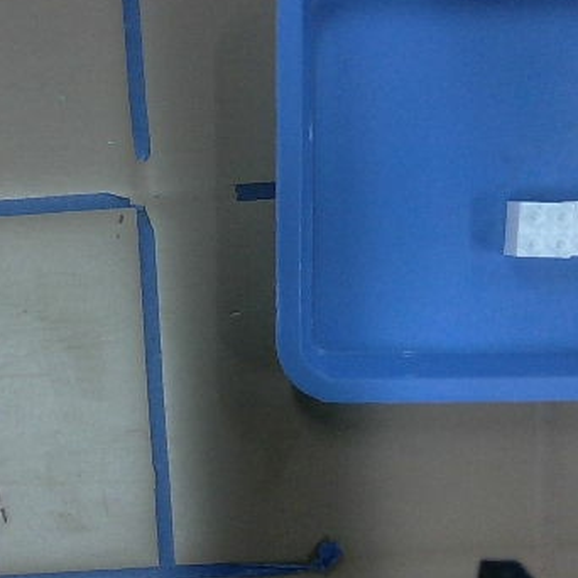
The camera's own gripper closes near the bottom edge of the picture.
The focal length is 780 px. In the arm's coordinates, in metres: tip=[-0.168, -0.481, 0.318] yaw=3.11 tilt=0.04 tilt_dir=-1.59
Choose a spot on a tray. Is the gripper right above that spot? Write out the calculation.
Tray: pixel (470, 70)
Where the gripper would land: (204, 343)
Gap right in the picture ≈ 0.159 m
Gap up in the picture ≈ 0.161 m
Picture right, in the arm's axes = (cos(yaw), sin(yaw)) = (cos(3.11), sin(3.11)) = (-1.000, 0.032)
Picture up, in the arm's axes = (-sin(yaw), cos(yaw)) = (-0.032, -1.000)
Move = gap right × picture right + gap up × picture up = 0.159 × (-1.000, 0.032) + 0.161 × (-0.032, -1.000) = (-0.164, -0.156) m
Goal = tip + move = (-0.168, -0.481) + (-0.164, -0.156) = (-0.332, -0.637) m
Length of the move = √((-0.164)² + (-0.156)²) = 0.226 m
Lined up (within 0.02 m)? 0.226 ≥ 0.02, so no
